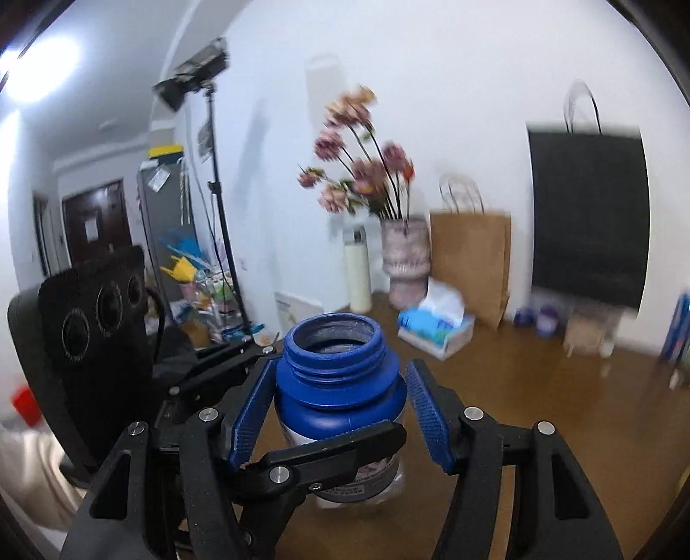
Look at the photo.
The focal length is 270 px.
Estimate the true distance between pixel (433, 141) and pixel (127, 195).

422.1 centimetres

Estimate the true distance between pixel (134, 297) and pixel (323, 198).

60.0 centimetres

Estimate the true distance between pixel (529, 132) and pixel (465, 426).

53.5 centimetres

